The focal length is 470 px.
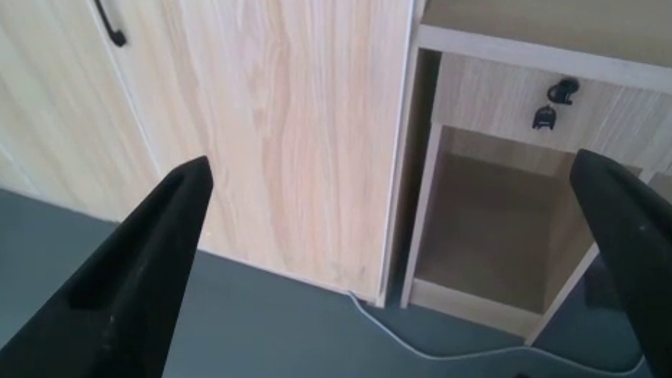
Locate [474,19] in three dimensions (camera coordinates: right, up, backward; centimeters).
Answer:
(15.9, 19.3, -53.6)

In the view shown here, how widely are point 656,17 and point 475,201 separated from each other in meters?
0.601

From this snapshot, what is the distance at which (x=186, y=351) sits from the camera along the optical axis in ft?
3.364

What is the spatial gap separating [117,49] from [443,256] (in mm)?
726

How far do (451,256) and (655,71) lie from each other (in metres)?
0.600

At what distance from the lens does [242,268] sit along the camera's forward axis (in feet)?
3.754

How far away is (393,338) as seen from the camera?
103.2 cm

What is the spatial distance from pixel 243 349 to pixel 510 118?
744 millimetres

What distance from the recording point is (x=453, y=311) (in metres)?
1.033

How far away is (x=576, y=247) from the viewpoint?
0.811 meters

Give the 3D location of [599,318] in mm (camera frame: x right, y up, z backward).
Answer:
(594, -292, -1048)

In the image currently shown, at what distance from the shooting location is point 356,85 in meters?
0.613

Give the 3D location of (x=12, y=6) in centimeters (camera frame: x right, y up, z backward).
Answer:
(-48.0, 27.2, -71.1)

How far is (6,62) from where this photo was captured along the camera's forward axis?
81.7 centimetres

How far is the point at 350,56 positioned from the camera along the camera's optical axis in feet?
1.918

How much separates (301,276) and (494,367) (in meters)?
0.450

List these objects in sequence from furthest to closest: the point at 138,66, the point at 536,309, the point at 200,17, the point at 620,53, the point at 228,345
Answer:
the point at 228,345
the point at 536,309
the point at 138,66
the point at 200,17
the point at 620,53

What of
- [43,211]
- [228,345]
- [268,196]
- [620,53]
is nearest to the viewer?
[620,53]

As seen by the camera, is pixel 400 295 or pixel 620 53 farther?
pixel 400 295

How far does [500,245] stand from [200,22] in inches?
29.56

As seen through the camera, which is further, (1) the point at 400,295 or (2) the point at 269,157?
(1) the point at 400,295

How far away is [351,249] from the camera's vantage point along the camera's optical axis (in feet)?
2.916
